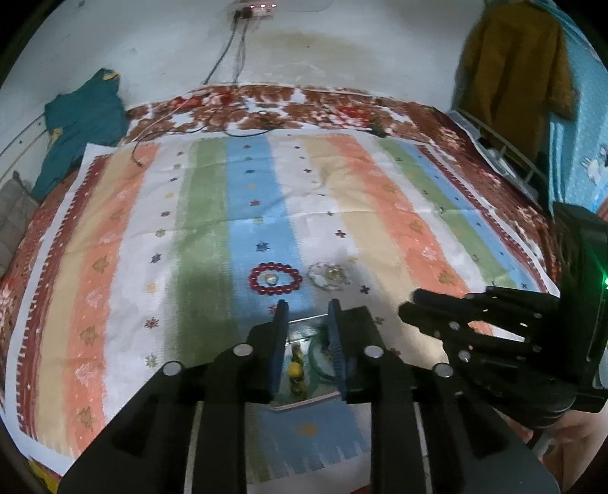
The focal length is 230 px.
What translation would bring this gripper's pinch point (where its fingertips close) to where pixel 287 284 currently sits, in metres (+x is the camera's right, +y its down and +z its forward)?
(-0.032, 0.016, 0.222)

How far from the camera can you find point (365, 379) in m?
0.068

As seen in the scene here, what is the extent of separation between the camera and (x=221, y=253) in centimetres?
36.5

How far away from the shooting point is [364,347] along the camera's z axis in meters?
0.082

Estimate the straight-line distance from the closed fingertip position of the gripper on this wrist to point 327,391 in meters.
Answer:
0.190

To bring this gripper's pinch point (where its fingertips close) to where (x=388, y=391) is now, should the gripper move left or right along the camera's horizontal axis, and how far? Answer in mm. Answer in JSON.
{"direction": "right", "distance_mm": 24}

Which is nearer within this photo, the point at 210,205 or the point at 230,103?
the point at 210,205

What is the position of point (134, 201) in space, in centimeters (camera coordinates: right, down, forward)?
(-38.6, -10.9, 40.6)

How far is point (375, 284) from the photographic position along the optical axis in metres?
0.368

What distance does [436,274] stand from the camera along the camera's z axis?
0.406 meters

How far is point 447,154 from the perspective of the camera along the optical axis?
0.850 m

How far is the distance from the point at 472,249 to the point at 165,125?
101.8cm

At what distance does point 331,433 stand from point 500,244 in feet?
2.124

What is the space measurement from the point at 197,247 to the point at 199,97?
0.772 metres

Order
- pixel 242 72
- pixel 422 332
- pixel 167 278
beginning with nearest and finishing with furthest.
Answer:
pixel 422 332 < pixel 167 278 < pixel 242 72

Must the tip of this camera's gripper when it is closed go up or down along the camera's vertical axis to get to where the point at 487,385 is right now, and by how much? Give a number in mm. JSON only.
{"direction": "down", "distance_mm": 29}

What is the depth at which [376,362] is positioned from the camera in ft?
0.236

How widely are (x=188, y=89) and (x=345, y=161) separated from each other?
30.11 inches

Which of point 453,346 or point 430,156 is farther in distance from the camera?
point 430,156

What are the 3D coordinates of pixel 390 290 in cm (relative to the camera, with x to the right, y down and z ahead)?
(13.5, 6.5, 36.5)

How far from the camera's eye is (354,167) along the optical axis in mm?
599

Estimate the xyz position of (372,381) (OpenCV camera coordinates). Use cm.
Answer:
(2.1, 4.3, 6.6)

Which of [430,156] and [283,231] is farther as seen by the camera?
[430,156]

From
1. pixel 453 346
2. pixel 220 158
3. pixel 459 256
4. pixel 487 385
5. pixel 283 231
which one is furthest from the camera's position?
pixel 220 158

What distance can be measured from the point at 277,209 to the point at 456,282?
0.388m

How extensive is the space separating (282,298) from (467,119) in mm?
1402

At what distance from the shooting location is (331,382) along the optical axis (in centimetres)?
26.3
